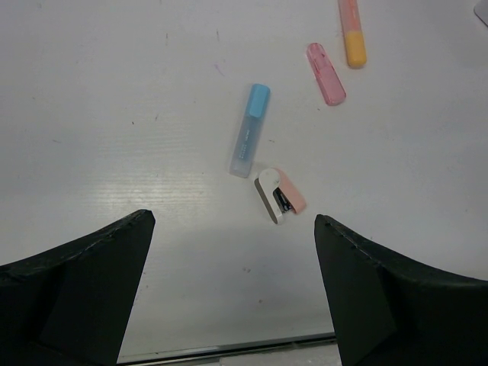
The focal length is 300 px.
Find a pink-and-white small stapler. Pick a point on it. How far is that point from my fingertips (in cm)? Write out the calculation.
Where the fingertips would meet: pixel (231, 219), depth ≈ 14.9 cm
Pink-and-white small stapler: pixel (280, 196), depth ≈ 34.7 cm
Ahead = object depth − fingertip depth = 34.7 − 14.9 = 19.8 cm
Right of the fingertips ≈ 4.8 cm
Down from the fingertips ≈ -0.4 cm
Distance = √(ahead² + right² + down²) = √(19.8² + 4.8² + (-0.4)²) = 20.4 cm
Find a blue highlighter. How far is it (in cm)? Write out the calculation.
Location: (249, 133)
Edges: (238, 175), (263, 85)
Apparent size = √((263 − 238)² + (175 − 85)²) = 93 px
True size ≈ 11.4 cm
Distance from the camera = focal length × true size / apparent size = 300 × 11.4 / 93 = 36.8 cm
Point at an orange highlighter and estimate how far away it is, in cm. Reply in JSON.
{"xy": [349, 24], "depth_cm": 39.2}
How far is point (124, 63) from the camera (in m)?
0.36
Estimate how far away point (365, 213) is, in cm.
38.2
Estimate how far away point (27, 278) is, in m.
0.07
